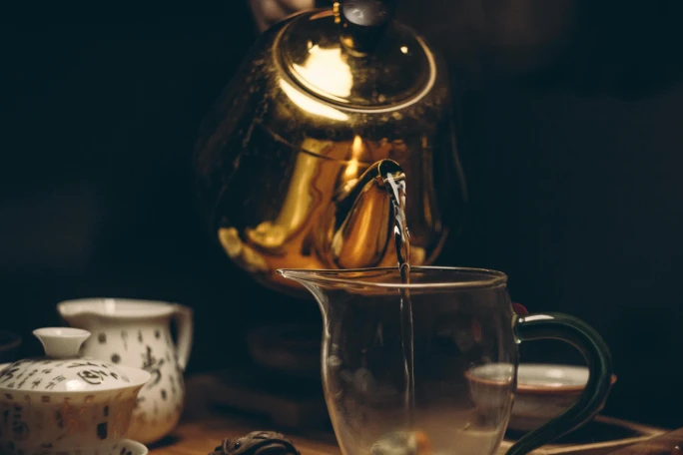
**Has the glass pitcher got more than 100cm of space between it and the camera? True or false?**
false

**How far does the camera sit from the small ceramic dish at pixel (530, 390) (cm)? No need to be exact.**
69cm, roughly.

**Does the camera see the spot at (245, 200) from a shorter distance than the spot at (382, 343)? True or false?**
false

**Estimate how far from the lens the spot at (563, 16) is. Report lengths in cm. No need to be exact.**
It's 83cm away.

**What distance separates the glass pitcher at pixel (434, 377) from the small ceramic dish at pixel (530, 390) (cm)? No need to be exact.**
I'd say 12cm.

